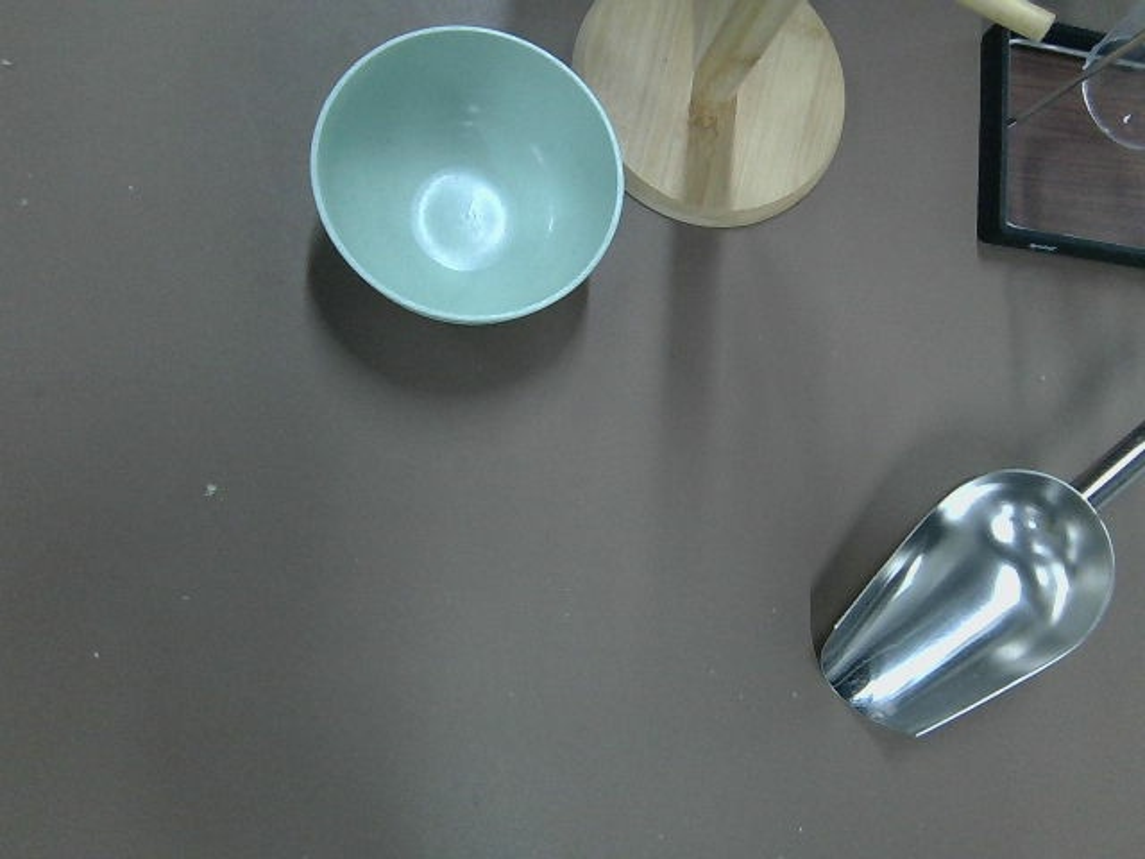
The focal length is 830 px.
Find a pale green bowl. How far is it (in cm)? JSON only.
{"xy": [467, 174], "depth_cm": 40.5}
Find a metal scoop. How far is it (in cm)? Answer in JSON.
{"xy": [999, 582], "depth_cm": 41.7}
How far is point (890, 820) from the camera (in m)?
0.412
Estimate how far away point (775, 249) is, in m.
0.440
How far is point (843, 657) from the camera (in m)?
0.410
